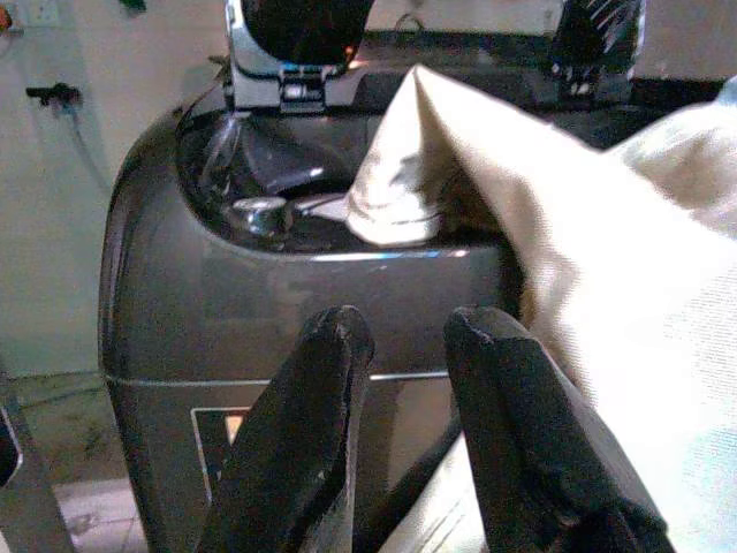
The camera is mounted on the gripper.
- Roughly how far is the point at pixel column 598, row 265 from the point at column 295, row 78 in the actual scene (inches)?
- approximately 13.5 inches
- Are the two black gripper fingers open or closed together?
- Open, with a gap between them
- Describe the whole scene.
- Two black gripper fingers point toward a large, glossy dark appliance with a rounded corner. A cream-coloured cloth hangs over its front on the right, with part of it tucked into the top. A pale wall with a small dark fixture is visible behind on the left.
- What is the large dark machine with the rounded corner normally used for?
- It looks like a washing machine, which is normally used for washing clothes and other fabrics.
